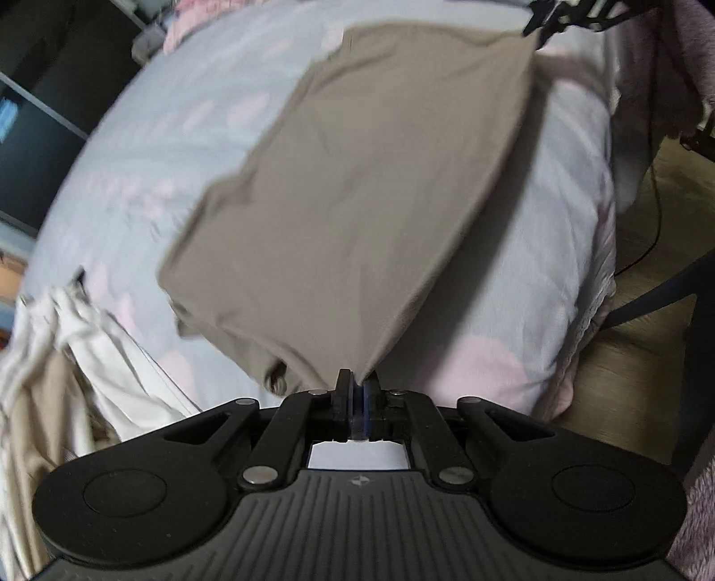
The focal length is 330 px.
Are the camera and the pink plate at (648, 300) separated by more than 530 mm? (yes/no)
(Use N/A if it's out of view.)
N/A
